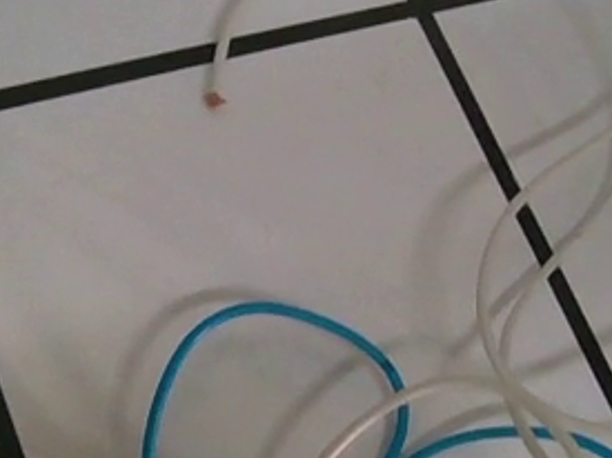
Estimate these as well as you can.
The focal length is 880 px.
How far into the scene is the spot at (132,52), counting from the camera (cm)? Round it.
Maybe 16 cm.
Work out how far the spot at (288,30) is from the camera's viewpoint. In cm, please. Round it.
Estimated at 17 cm.
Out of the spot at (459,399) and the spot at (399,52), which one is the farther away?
That's the spot at (399,52).
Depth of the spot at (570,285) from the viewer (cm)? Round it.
About 16 cm.
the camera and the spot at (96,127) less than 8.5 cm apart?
No.
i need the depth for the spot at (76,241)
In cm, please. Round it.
Around 14 cm.
